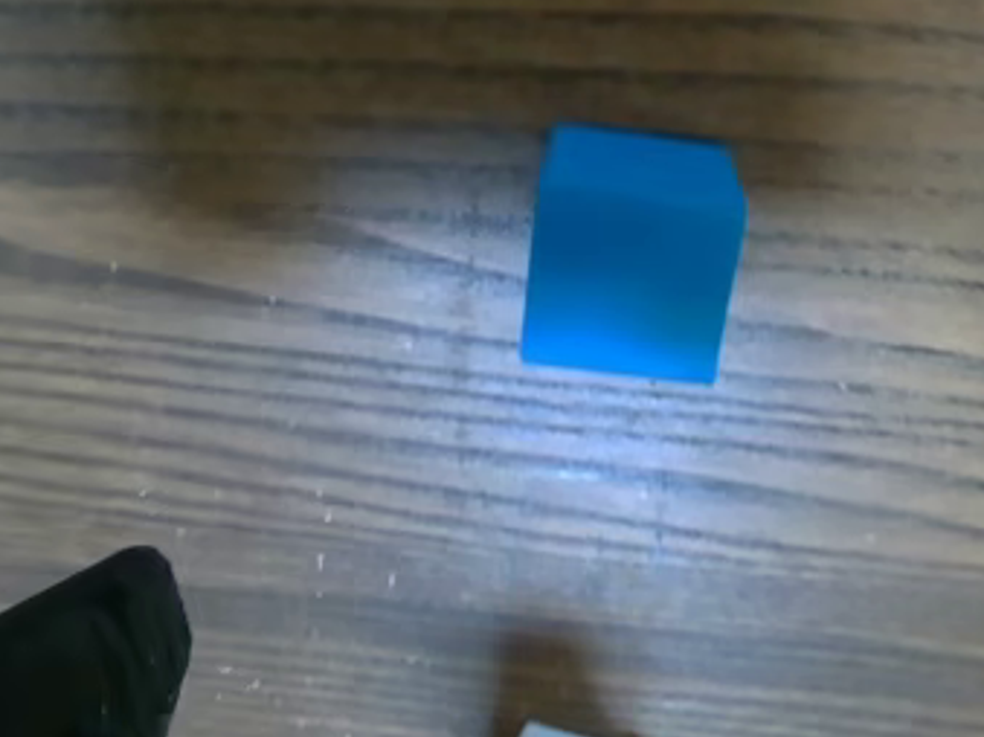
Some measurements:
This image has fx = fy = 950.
1. How far is it, along the gripper's heading, from the fingertips to the blue cube located at x=634, y=259 in cm?
It's 3.7 centimetres.
